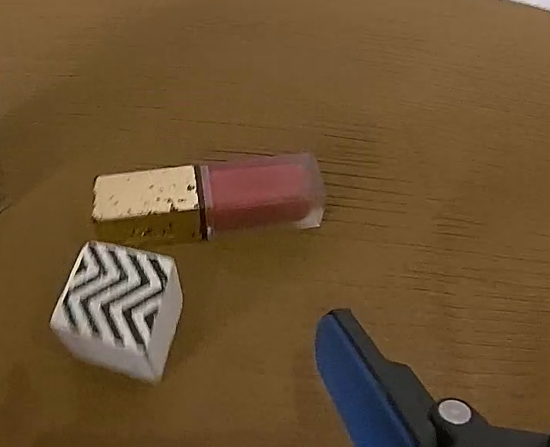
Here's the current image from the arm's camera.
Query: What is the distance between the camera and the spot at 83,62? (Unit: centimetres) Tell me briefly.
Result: Roughly 23.8 cm from the viewpoint.
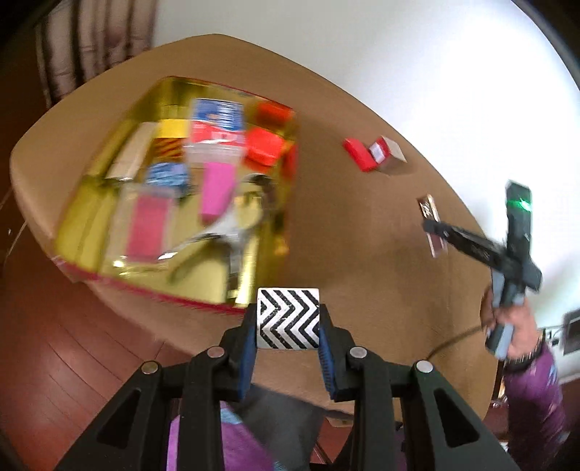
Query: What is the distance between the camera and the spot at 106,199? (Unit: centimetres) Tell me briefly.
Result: Roughly 16.3 cm from the viewpoint.
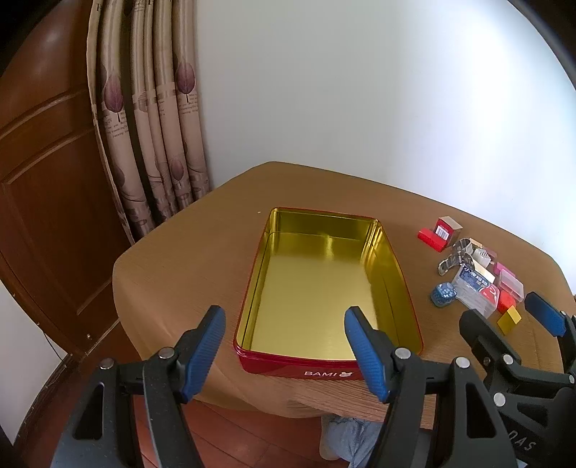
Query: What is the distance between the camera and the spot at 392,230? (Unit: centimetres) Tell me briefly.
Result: Roughly 42.8 cm from the viewpoint.
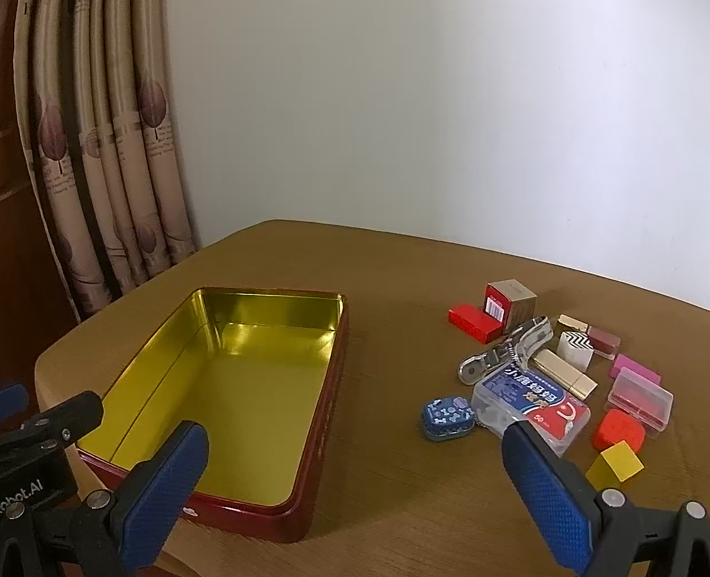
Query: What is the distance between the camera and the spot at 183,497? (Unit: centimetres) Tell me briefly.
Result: Roughly 7.9 cm from the viewpoint.
